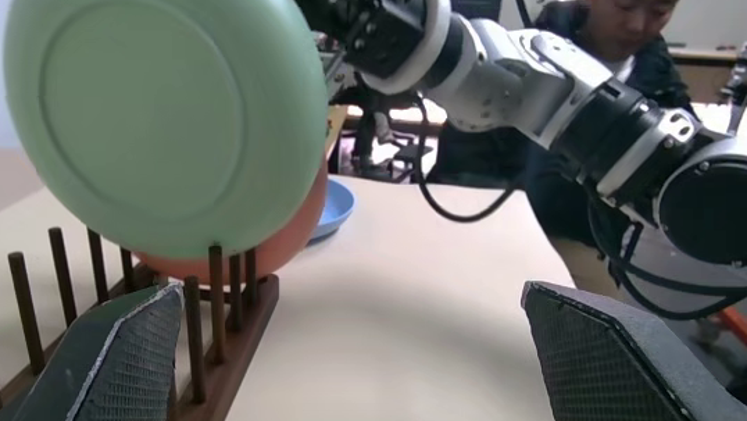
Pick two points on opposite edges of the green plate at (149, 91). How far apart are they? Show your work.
Real size ~ 16.7 cm
Opposite edges: (11, 112), (320, 65)
Size in the image = sqrt((320 - 11)**2 + (112 - 65)**2) = 313 px
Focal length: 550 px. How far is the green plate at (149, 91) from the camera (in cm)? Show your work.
Distance from the camera = focal length * real size / size in the image = 550 * 16.7 / 313 = 29.3 cm
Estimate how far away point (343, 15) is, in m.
0.299
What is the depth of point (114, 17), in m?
0.260
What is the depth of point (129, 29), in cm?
26.2
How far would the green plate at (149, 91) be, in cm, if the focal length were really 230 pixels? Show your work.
Distance from the camera = focal length * real size / size in the image = 230 * 16.7 / 313 = 12.3 cm
